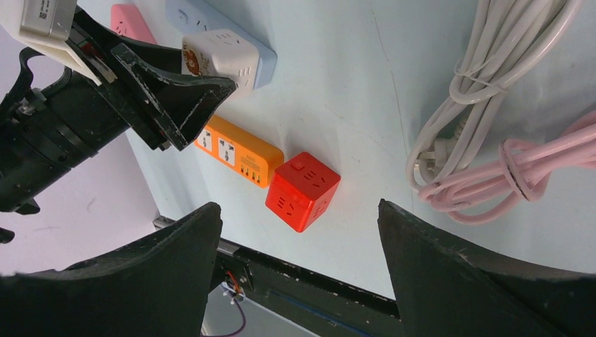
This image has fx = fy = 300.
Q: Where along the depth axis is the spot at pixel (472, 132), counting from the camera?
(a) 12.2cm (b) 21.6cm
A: b
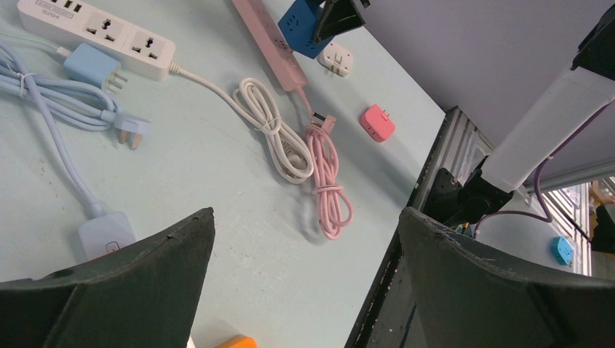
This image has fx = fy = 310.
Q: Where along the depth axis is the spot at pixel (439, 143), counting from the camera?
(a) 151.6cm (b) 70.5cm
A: b
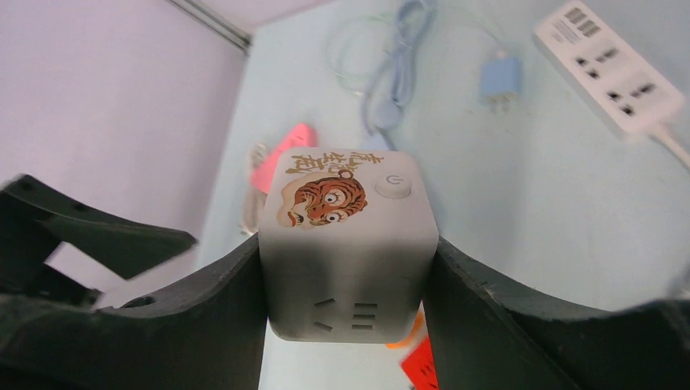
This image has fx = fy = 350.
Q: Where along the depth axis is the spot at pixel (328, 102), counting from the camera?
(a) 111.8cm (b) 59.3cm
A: b
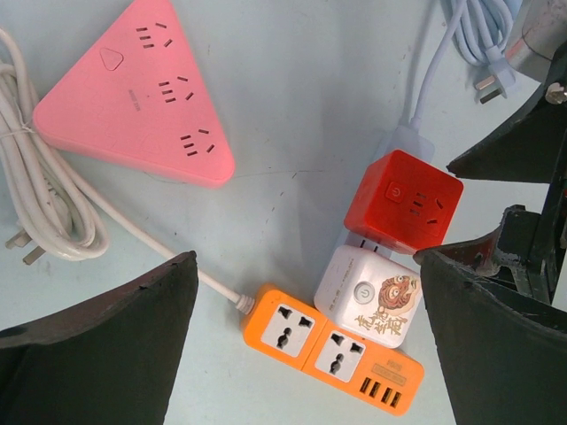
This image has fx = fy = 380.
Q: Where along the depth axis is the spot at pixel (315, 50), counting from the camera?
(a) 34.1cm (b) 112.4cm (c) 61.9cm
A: a
